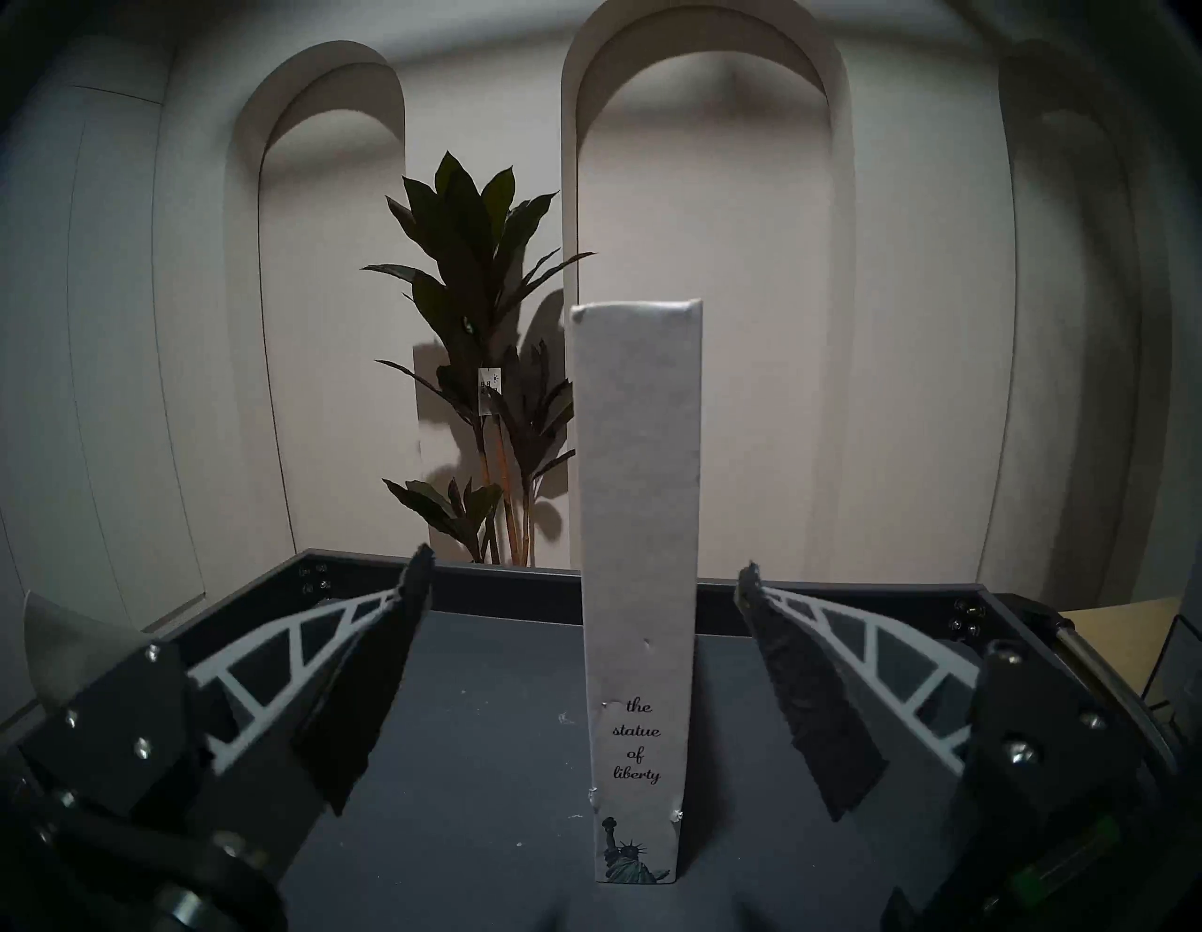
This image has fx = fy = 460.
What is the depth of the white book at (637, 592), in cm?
15.6
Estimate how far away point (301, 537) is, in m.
1.87
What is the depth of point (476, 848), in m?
0.22
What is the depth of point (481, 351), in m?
1.21
